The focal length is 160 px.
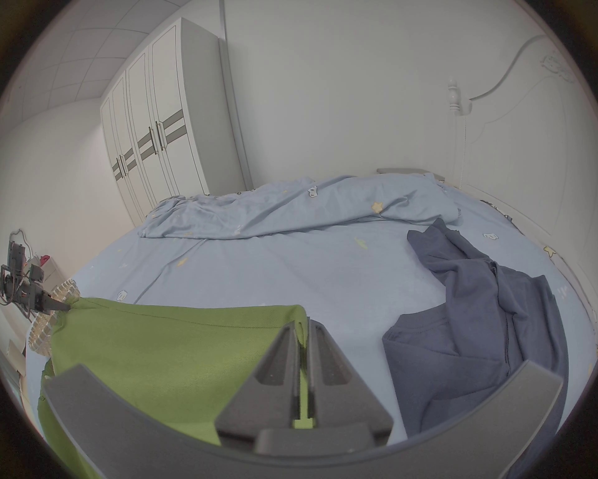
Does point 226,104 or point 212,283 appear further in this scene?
point 226,104

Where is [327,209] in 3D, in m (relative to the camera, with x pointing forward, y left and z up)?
(0.414, -0.077, 0.078)

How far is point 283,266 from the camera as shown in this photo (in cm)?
29.6

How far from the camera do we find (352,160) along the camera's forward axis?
3.989ft

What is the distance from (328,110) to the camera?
41.18 inches

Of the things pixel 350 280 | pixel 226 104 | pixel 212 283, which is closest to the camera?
pixel 350 280

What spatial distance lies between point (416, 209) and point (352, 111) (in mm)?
1133

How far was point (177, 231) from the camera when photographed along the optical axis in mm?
525

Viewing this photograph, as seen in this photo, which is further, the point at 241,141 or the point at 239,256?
the point at 241,141

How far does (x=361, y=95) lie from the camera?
3.053 ft

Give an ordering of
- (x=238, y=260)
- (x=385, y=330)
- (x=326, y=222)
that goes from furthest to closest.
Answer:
(x=326, y=222) > (x=238, y=260) > (x=385, y=330)

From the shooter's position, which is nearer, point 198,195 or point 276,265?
point 276,265

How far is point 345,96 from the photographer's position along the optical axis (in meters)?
0.960

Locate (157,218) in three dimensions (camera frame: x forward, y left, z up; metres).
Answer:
(0.660, 0.718, 0.109)

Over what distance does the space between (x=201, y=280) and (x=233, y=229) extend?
0.183m

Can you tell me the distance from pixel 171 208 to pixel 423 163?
1909 millimetres

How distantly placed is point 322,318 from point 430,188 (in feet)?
1.697

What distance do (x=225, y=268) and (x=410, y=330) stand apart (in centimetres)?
32.8

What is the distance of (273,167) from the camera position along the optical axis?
4.522ft

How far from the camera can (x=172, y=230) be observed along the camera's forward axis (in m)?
0.529

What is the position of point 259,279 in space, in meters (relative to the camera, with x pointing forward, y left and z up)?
(0.274, 0.067, -0.069)

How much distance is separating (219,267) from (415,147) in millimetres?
1587

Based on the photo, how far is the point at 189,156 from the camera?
921 millimetres
